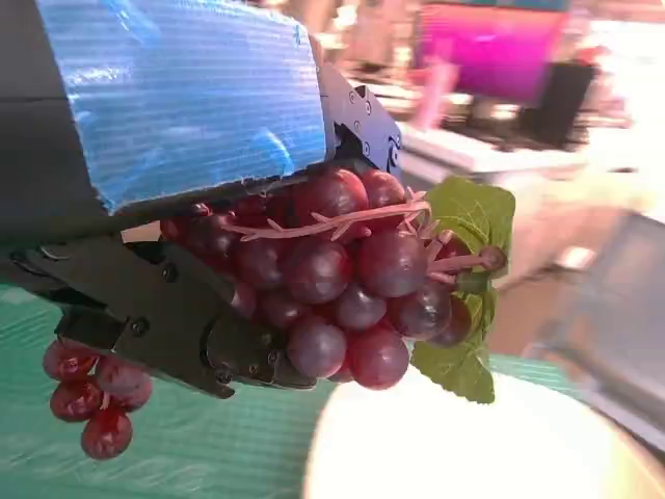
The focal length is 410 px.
<question>please estimate depth for the plate located at [468, 447]
Options: 8.3 in | 18.7 in | 12.5 in</question>
<answer>12.5 in</answer>
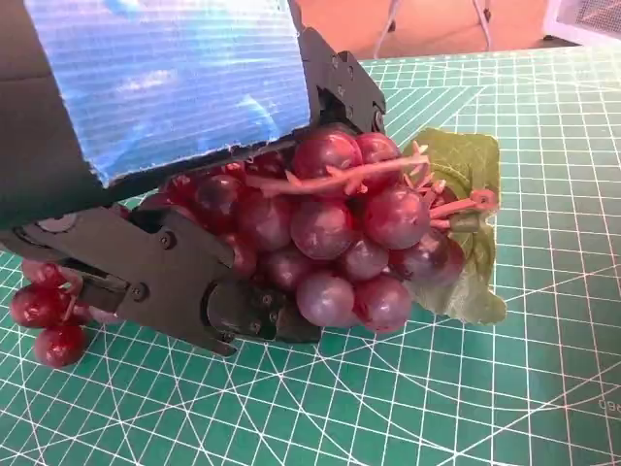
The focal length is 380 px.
<question>please estimate depth for pixel [517, 204]
Options: 8.5 in | 6.0 in | 12.0 in</question>
<answer>6.0 in</answer>
